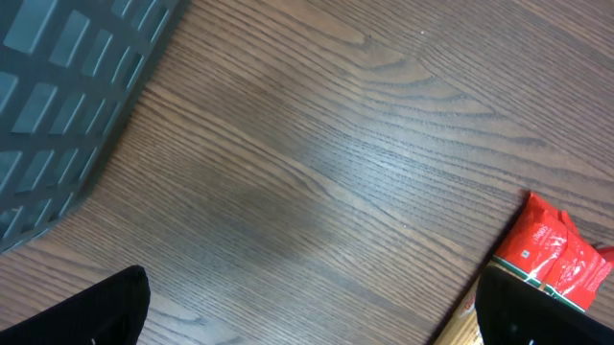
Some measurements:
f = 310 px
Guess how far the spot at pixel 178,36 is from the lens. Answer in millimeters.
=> It's 261 mm away.
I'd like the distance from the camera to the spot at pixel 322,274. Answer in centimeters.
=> Around 27.8 cm.
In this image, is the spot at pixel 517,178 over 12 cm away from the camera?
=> yes
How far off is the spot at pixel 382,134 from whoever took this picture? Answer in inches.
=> Approximately 10.7 in.
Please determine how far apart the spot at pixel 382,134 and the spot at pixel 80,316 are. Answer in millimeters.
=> Looks like 244 mm.
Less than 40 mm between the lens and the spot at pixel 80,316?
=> no
